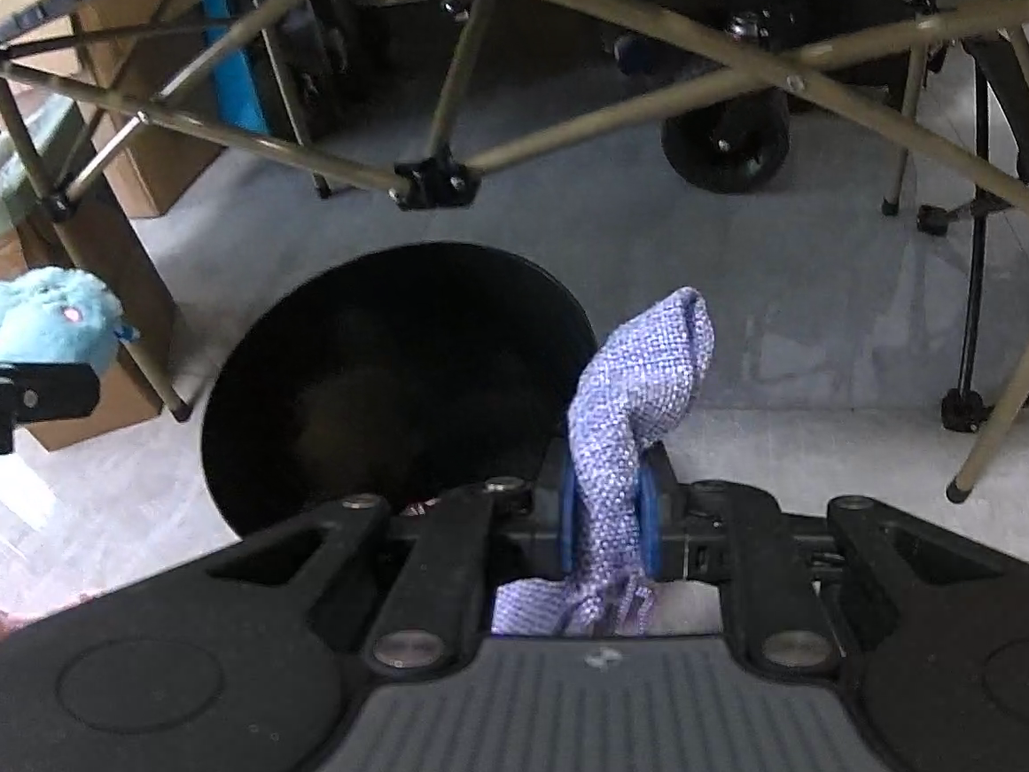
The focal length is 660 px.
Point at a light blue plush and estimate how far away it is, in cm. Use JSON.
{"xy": [50, 315], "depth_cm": 17.3}
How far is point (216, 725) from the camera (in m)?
0.04
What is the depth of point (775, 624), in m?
0.06
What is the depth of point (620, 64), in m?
1.15
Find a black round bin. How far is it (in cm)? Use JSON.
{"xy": [419, 370], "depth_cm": 47.1}
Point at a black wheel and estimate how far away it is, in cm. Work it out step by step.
Location: (729, 146)
Edge pixels: (671, 165), (789, 132)
Span in pixels = √((789 - 671)² + (165 - 132)²) = 123 px
Physical span ≈ 16.1 cm
Distance = focal length · physical span / span in pixels = 660 · 16.1 / 123 = 86.4 cm
